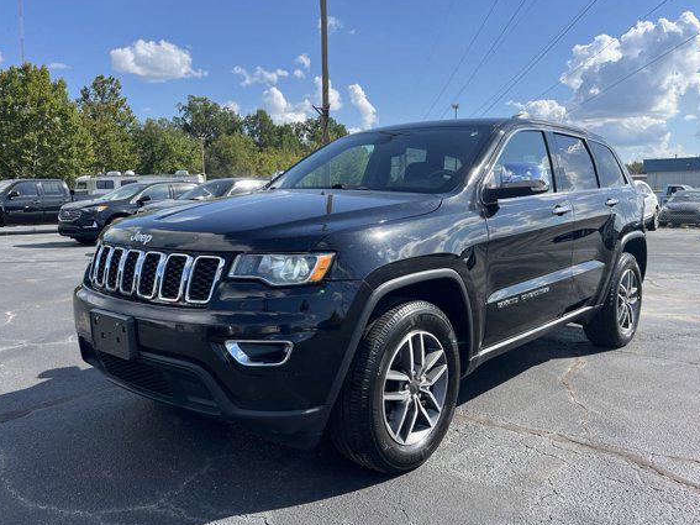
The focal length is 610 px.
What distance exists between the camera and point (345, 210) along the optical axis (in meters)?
2.93

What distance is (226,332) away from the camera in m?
2.48

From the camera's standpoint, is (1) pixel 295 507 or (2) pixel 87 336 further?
(2) pixel 87 336

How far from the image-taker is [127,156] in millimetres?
54172

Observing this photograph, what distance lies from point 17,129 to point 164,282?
4312 centimetres

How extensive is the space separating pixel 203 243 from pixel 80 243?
44.2 ft

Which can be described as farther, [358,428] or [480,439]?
[480,439]

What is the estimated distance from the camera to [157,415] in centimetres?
369

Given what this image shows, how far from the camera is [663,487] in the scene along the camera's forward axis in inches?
112

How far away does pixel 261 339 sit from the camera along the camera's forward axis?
246 centimetres

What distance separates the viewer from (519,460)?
311 centimetres

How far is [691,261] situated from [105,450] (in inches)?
482

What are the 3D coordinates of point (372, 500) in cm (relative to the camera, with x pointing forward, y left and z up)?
(273, -10, -107)

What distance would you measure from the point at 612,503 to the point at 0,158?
149 ft

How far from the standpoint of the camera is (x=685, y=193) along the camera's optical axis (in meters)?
24.4

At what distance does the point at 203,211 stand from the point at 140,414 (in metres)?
1.43

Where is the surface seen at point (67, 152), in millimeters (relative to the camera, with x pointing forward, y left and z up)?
(40386, 18688, 7257)

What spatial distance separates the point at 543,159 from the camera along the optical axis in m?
4.22

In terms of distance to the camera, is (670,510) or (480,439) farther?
(480,439)

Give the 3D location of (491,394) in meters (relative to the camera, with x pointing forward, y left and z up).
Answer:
(4.06, -0.95, -0.88)

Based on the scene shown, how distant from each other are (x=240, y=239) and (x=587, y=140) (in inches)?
137
